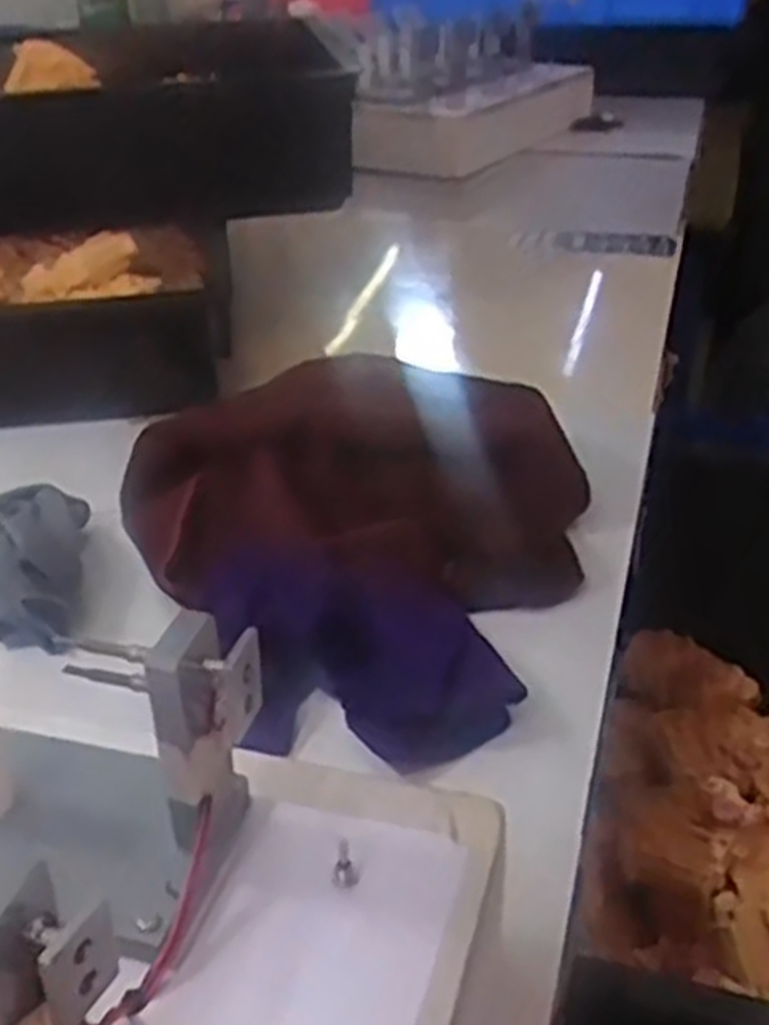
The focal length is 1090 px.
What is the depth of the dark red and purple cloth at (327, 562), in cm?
60.8
